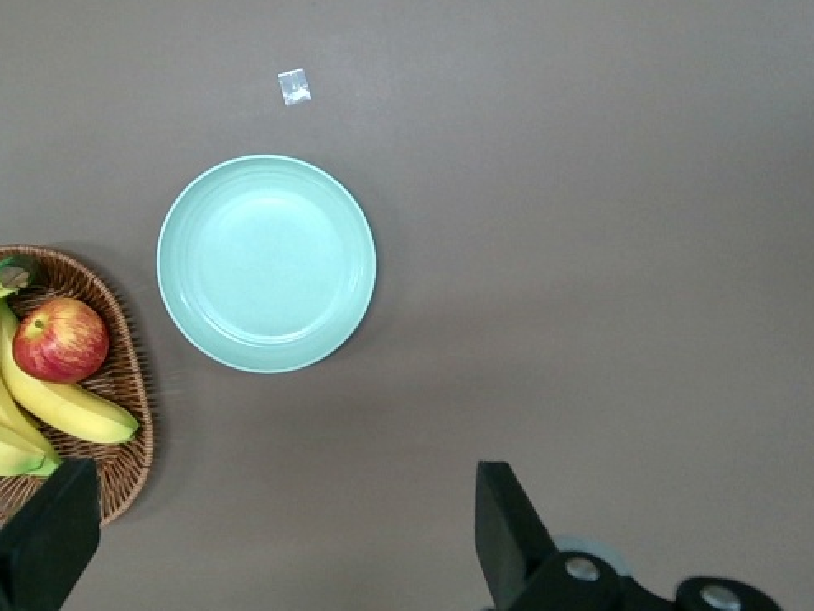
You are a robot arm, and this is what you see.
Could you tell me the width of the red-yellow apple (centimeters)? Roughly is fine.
Around 7 centimetres.
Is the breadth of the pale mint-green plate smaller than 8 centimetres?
No.
